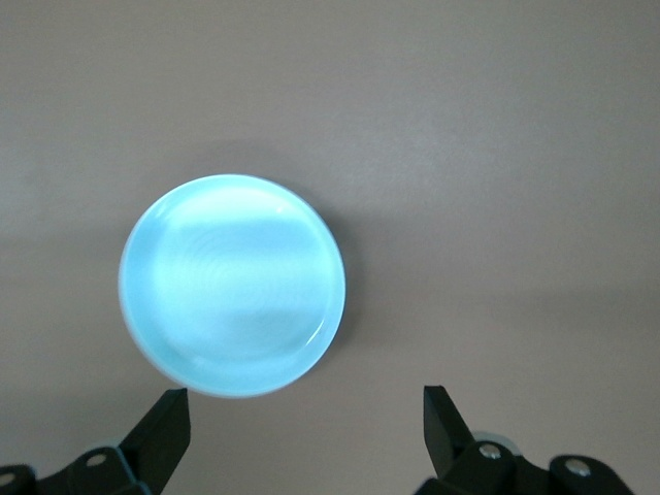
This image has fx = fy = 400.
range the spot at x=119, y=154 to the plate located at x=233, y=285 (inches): 6
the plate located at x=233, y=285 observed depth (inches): 14
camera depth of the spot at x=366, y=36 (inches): 12
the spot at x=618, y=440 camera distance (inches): 14
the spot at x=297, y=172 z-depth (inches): 13
